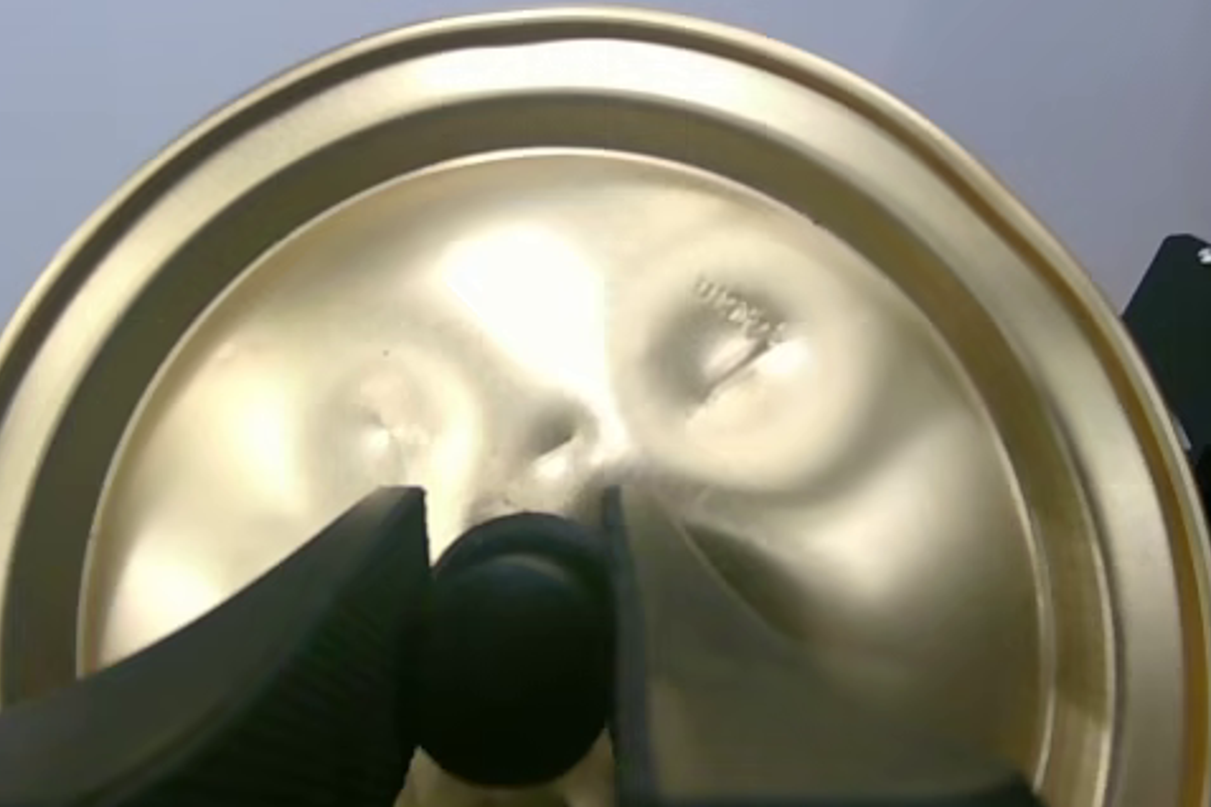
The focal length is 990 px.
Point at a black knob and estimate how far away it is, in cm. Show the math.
Position in the image: (509, 648)
Opposite edges: (512, 516), (512, 785)
Apparent size = 785 - 516 = 269 px
Physical size ~ 2.9 cm
Distance from the camera = focal length * physical size / apparent size = 990 * 2.9 / 269 = 10.7 cm
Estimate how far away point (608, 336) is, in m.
0.14
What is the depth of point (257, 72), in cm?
38.6
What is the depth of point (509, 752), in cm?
10.9
